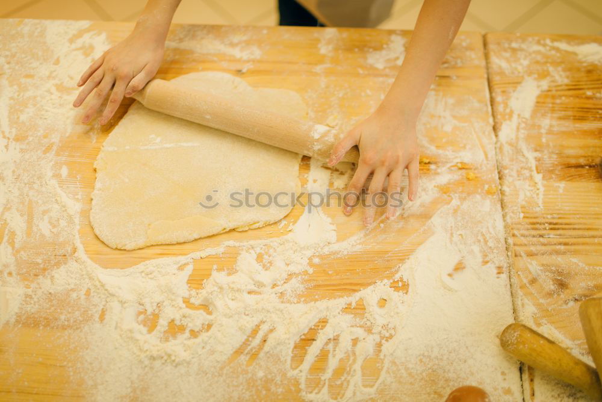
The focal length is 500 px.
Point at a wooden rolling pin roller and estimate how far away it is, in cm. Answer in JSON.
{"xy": [240, 119], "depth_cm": 64.4}
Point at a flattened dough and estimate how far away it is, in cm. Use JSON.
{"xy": [189, 173], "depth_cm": 64.2}
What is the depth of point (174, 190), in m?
0.629
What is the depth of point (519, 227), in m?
0.610
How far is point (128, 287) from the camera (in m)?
0.586
